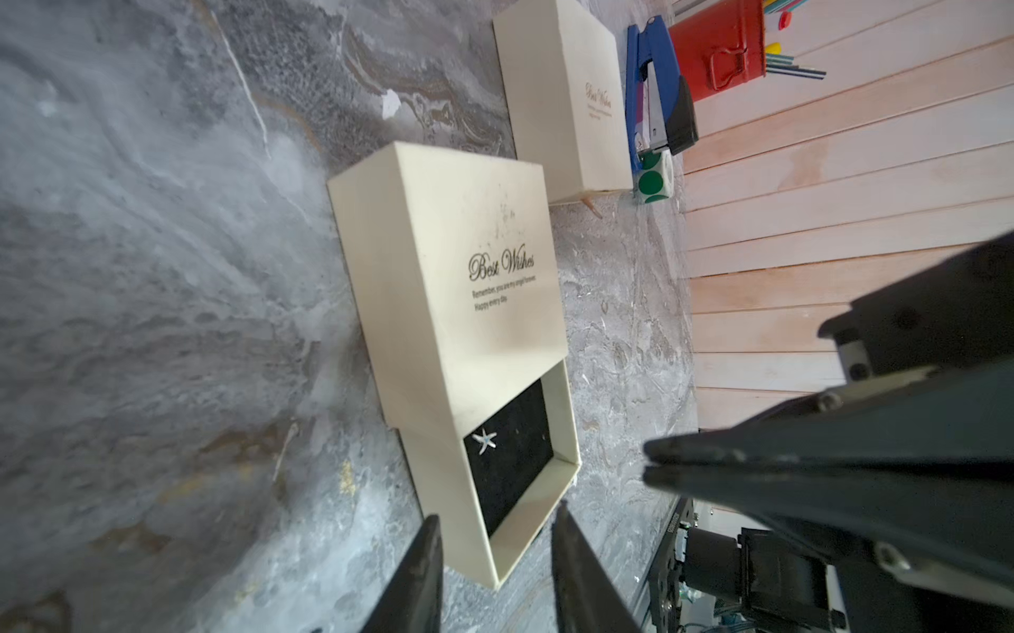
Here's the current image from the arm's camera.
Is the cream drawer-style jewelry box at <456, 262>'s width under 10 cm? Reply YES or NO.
YES
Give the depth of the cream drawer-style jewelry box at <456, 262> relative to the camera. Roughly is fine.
about 4 in
